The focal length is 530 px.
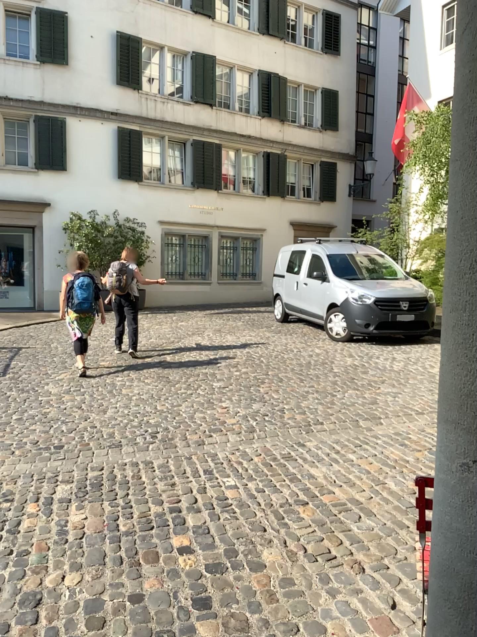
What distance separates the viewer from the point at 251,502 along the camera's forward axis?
323cm

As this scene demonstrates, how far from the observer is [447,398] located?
1166mm

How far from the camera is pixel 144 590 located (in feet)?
7.77

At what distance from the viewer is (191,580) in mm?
2443

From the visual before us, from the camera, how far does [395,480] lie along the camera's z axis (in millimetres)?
3488

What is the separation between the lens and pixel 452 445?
1141 mm

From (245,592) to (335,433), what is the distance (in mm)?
2269

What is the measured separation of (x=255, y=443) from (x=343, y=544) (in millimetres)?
1629

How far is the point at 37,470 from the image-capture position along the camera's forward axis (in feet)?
12.2

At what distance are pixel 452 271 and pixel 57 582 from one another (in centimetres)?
226

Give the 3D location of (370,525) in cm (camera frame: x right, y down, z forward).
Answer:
(71, 113, 289)

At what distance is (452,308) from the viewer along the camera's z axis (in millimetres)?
1134

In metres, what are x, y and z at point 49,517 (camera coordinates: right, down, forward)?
(-1.09, 1.15, 3.06)

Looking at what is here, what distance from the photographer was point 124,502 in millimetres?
3244

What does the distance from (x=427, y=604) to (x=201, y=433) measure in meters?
3.39

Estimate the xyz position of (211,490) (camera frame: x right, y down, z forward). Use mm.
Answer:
(-182, 1114, 3420)
